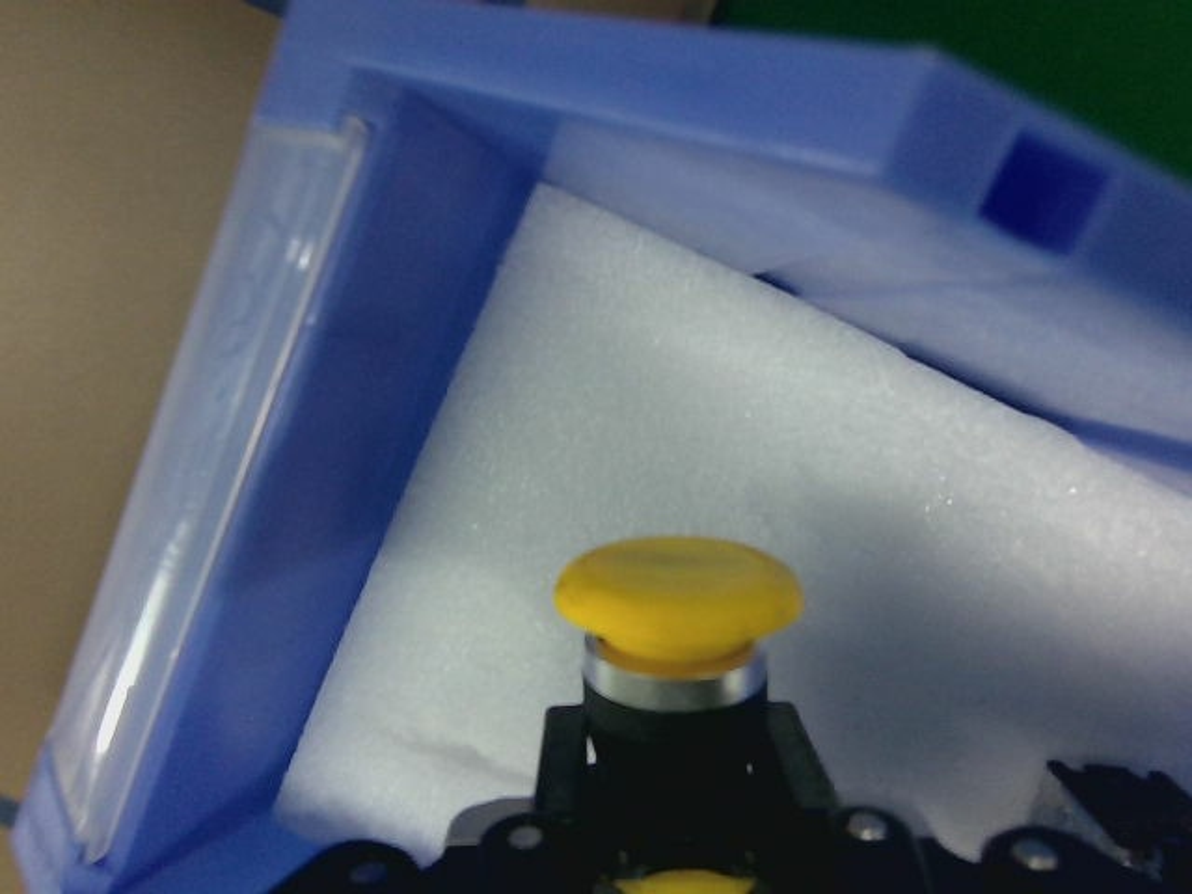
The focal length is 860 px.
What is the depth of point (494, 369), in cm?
21.7
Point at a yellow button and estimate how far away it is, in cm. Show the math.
Pixel: (667, 600)
Endpoints: (555, 600), (801, 600)
Apparent span = 801 - 555 = 246 px
Actual span ≈ 4.2 cm
Depth = focal length * actual span / apparent span = 860 * 4.2 / 246 = 14.7 cm
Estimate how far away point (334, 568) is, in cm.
21.6
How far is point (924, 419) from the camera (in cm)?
21.4
